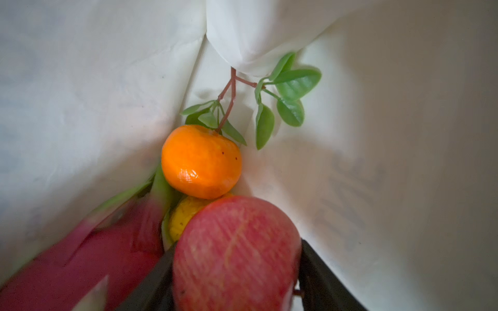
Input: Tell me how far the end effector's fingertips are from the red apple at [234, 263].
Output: 2.7 centimeters
